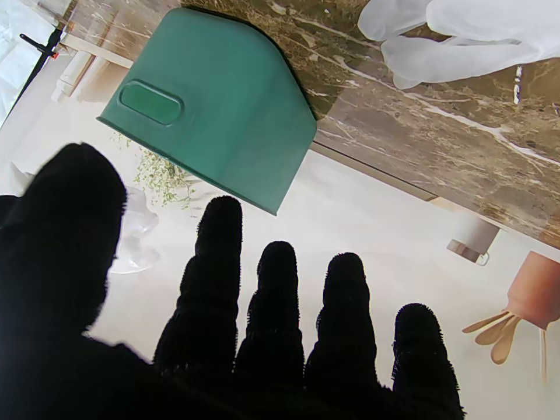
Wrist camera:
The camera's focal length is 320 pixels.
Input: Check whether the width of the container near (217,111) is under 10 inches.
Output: yep
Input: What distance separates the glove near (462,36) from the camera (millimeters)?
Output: 164 millimeters
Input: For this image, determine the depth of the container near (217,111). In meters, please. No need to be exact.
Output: 0.29 meters
